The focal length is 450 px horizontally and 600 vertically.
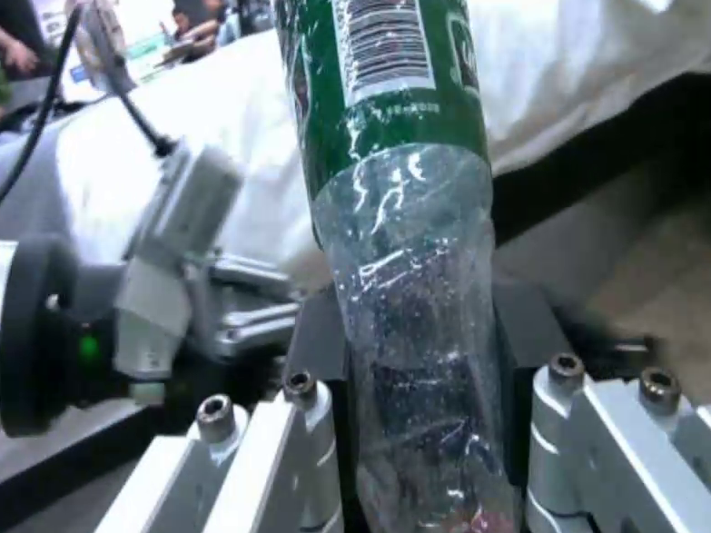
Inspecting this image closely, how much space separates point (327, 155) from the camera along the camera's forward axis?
0.106 m

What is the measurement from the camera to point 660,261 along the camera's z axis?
2.925 feet

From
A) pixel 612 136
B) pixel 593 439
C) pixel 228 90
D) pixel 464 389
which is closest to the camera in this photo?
pixel 593 439

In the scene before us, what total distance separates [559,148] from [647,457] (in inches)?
29.95

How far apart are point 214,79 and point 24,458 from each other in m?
0.438

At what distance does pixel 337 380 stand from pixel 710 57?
2.914 feet

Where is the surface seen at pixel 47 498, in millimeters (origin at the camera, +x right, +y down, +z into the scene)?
(-435, 246, 668)

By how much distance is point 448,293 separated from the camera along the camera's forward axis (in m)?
0.100

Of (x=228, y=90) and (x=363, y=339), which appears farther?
(x=228, y=90)

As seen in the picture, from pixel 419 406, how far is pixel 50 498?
2.487ft

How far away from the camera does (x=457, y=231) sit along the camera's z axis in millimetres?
101

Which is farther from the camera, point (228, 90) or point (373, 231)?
point (228, 90)

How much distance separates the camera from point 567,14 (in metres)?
0.622

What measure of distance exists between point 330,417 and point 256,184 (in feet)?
1.654

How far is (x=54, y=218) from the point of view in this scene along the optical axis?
0.530 metres

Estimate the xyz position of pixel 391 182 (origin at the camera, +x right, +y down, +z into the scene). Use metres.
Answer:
(0.008, -0.014, 0.100)

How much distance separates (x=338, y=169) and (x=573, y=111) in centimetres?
67.5

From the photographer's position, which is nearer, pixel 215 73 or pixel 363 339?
pixel 363 339

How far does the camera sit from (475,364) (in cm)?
10.0

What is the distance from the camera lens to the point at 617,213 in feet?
3.011

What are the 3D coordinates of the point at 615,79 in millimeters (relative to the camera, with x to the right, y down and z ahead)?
(406, -219, 660)

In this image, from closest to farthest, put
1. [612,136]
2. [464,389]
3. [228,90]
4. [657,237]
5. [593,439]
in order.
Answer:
[593,439] < [464,389] < [228,90] < [612,136] < [657,237]

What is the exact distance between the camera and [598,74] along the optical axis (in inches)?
25.53
